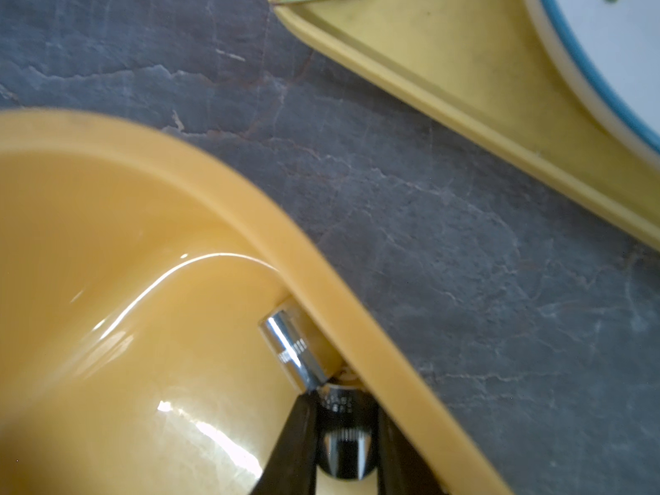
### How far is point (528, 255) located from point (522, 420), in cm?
5.6 centimetres

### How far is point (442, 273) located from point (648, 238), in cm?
6.7 centimetres

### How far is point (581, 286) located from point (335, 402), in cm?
9.6 centimetres

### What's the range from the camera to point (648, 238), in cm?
8.8 centimetres

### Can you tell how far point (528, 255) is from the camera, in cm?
9.9 centimetres

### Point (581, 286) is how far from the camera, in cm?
9.8 centimetres

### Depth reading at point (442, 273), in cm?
10.1 centimetres

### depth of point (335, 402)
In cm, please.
8.2 centimetres

